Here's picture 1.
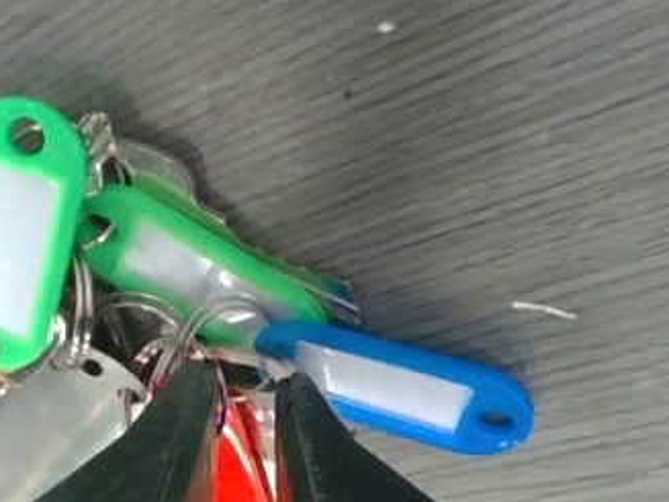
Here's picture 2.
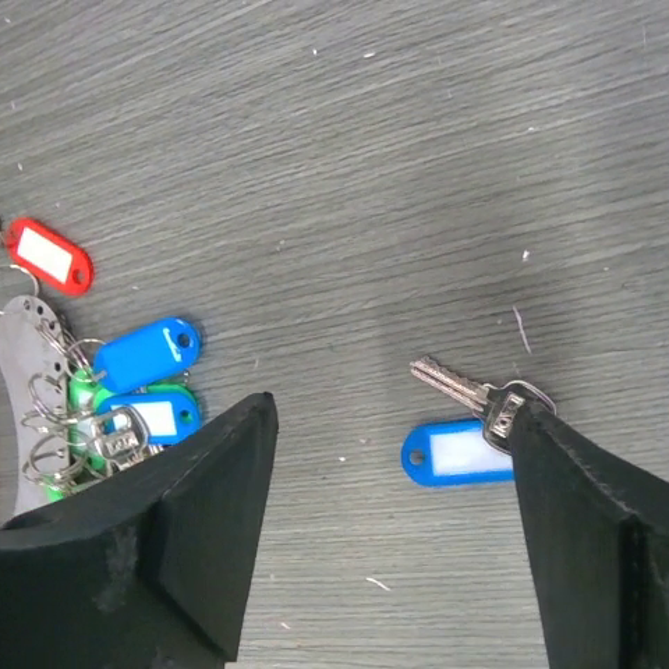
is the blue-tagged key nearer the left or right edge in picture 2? Left
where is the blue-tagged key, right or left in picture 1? Right
